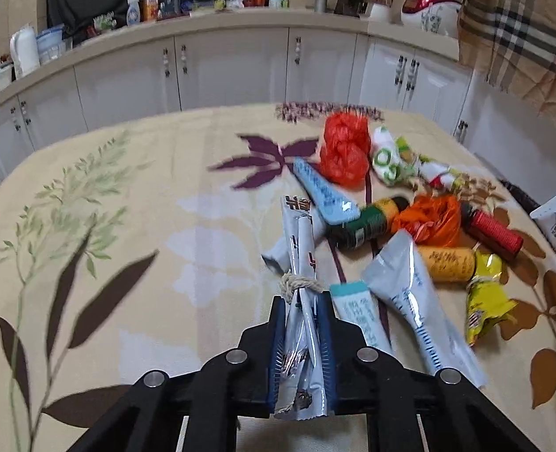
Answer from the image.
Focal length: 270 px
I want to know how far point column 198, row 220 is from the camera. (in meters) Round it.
0.20 m
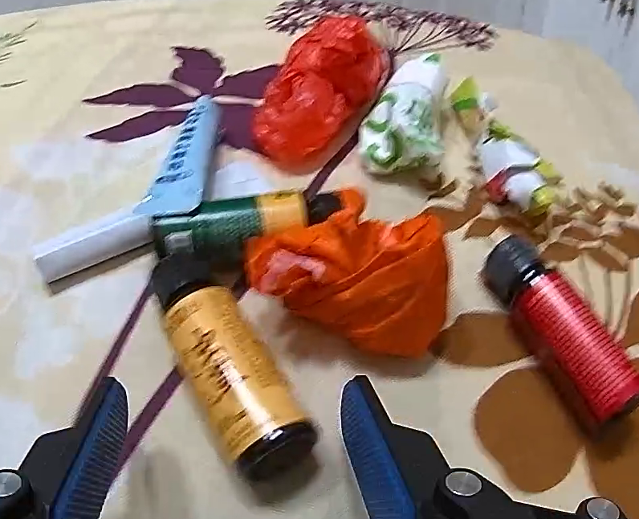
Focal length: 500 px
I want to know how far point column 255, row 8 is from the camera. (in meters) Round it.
0.35 m
